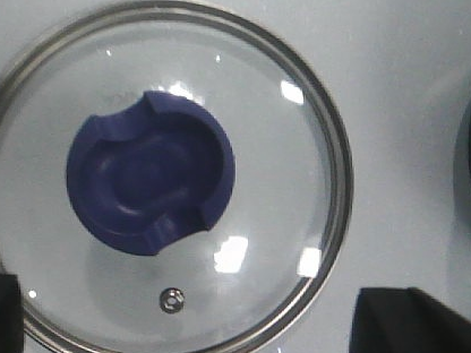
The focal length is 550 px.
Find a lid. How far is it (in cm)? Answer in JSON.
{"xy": [157, 178], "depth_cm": 21.0}
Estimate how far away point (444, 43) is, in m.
0.263
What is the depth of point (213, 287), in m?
0.255
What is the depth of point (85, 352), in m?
0.247
